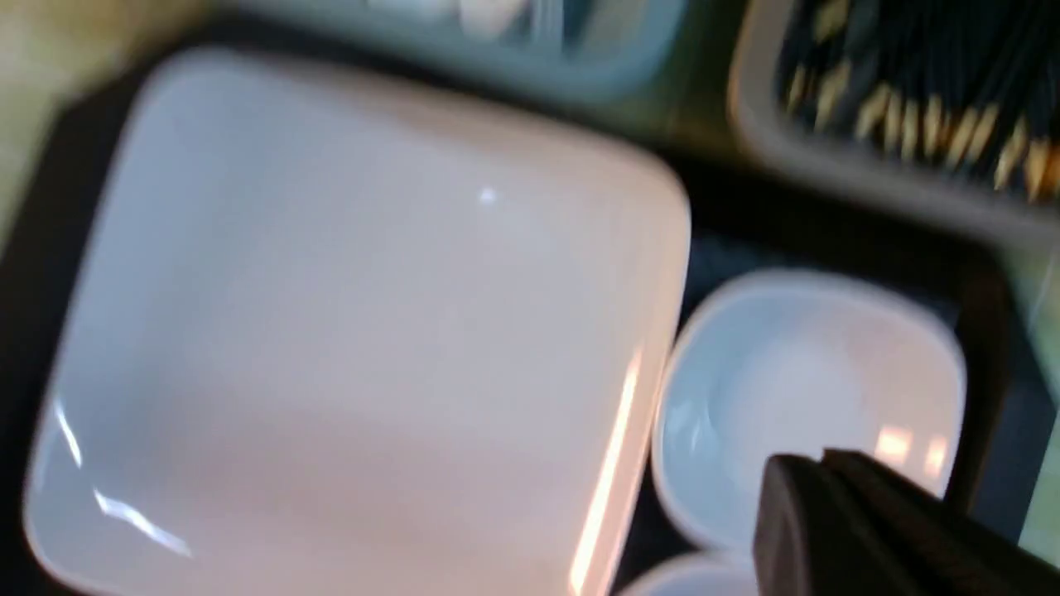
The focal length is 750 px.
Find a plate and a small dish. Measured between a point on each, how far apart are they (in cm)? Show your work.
Plate: at (357, 332), depth ≈ 31.5 cm
Small dish: at (796, 372), depth ≈ 31.9 cm
Gap in the image plane ≈ 18.6 cm
Depth gap = 31.9 − 31.5 = 0.4 cm
Total distance = √(gap in the image plane² + depth gap²) = √(18.6² + 0.4²) = 18.6 cm
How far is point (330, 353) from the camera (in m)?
0.315
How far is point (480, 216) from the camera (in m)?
0.316
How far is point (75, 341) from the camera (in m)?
0.309
